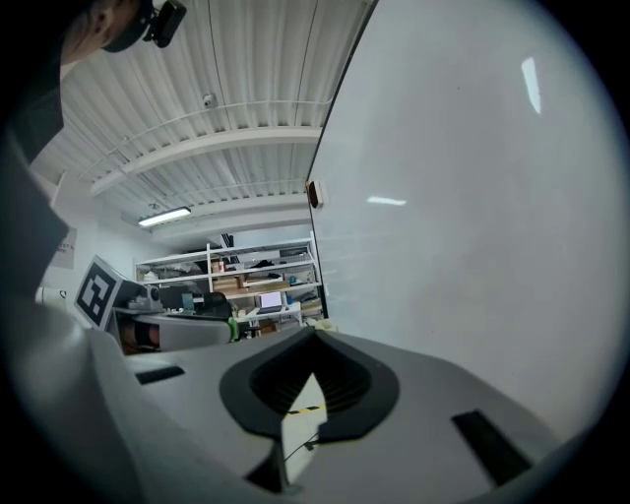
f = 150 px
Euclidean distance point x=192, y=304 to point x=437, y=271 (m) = 2.5
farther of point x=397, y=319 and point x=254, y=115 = point x=254, y=115
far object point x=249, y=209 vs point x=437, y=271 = point x=249, y=209
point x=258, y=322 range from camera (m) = 2.3
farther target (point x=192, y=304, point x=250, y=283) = point x=250, y=283
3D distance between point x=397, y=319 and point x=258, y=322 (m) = 2.6
